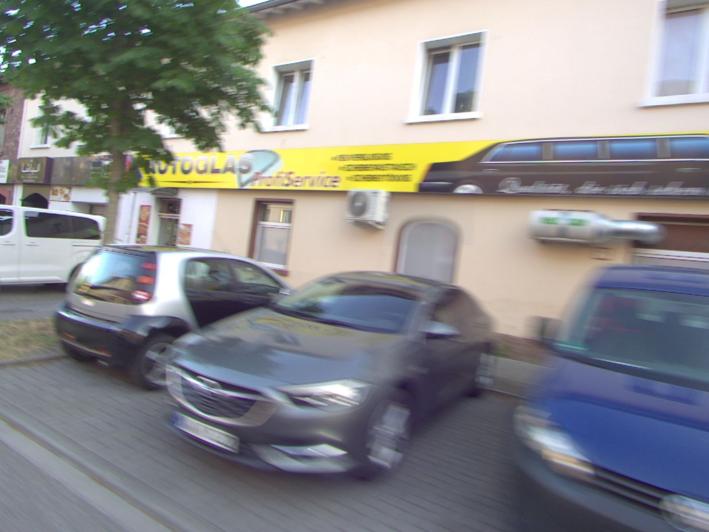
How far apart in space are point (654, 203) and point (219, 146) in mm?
7324

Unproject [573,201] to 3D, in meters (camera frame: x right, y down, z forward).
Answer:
(3.92, -1.12, 7.78)

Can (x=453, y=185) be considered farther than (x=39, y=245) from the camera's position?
No

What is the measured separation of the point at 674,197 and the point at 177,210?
505 inches

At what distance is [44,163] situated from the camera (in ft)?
57.5

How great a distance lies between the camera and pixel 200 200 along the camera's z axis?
42.9ft

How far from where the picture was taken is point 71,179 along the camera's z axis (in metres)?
16.8

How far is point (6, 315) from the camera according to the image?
7576 mm

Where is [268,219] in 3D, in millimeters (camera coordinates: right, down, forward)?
(-2314, -1201, 11922)

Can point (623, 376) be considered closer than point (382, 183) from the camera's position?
Yes

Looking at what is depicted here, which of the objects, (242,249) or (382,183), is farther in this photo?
(242,249)

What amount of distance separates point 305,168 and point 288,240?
6.23 feet

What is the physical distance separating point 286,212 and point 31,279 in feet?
19.4

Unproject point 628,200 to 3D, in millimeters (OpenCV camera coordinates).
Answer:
(4633, -1063, 7332)

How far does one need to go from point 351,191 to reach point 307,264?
2.19m

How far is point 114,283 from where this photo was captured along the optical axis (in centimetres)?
554

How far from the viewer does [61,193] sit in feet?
56.9

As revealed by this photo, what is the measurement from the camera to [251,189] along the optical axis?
464 inches

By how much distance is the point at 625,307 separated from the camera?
4.48m

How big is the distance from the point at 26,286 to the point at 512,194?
11801 millimetres

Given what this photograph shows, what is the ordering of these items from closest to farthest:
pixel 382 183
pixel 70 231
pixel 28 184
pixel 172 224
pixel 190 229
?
pixel 382 183, pixel 70 231, pixel 190 229, pixel 172 224, pixel 28 184

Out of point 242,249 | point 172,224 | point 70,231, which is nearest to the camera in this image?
point 70,231

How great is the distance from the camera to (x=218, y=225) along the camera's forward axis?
12.6 metres
